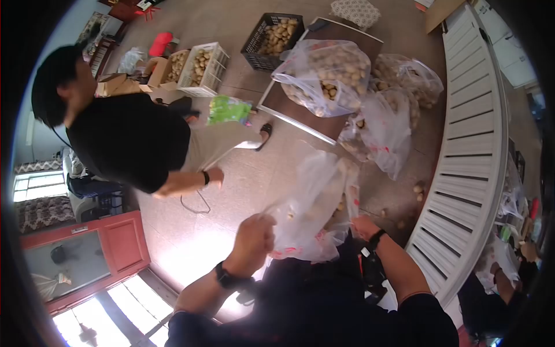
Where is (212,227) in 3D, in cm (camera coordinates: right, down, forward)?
(-71.0, 50.6, 161.0)

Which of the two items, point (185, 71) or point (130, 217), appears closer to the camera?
point (185, 71)

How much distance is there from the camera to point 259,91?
4.477 ft

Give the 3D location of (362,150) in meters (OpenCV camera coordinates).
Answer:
(0.582, -0.190, 1.214)

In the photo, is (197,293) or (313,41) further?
(313,41)

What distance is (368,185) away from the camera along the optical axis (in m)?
1.30

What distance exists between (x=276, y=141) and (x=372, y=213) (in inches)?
38.40

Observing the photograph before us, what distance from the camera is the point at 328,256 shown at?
54.4 cm

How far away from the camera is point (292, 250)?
0.39 meters

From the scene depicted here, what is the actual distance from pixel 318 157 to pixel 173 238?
1.94 m

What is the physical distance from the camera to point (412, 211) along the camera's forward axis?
1.24 meters

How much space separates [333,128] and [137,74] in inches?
98.84

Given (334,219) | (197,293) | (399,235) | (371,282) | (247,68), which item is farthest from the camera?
(247,68)

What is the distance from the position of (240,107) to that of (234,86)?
0.46 metres

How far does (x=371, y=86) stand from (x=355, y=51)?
12.91 inches

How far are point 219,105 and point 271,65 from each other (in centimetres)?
52.2

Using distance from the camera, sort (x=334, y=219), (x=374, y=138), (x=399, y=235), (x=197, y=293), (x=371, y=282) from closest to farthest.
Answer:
(x=197, y=293) < (x=334, y=219) < (x=374, y=138) < (x=371, y=282) < (x=399, y=235)

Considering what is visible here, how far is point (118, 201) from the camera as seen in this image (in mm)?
1661

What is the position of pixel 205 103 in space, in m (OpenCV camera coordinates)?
(-0.688, -0.640, 1.368)

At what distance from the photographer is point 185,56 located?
128.3 centimetres

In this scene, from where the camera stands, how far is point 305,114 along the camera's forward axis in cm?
106.2

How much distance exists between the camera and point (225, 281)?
288mm

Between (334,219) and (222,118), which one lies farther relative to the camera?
(222,118)
